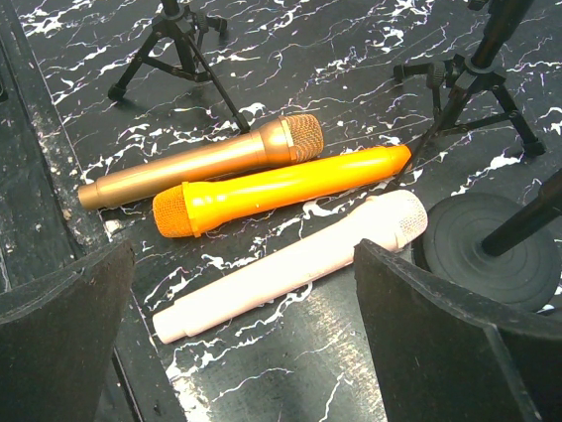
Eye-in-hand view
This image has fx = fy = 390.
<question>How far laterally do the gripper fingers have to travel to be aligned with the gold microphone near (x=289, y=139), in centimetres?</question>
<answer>Right: 4.1 cm</answer>
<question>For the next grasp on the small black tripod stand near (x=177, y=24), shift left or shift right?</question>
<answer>Left</answer>
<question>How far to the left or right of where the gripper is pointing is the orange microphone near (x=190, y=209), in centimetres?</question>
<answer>Left: 4.4 cm</answer>
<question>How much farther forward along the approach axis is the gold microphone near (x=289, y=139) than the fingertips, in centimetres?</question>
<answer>18.3 cm</answer>
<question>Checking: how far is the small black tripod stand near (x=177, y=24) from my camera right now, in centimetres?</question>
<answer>34.7 cm</answer>
